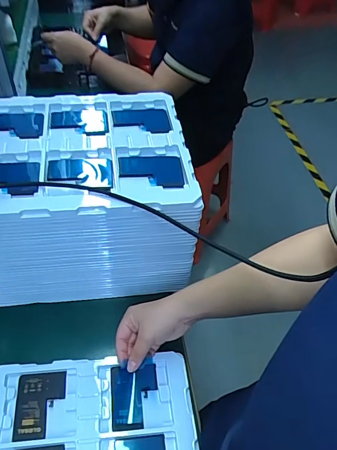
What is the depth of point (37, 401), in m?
0.51
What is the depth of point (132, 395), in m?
0.52
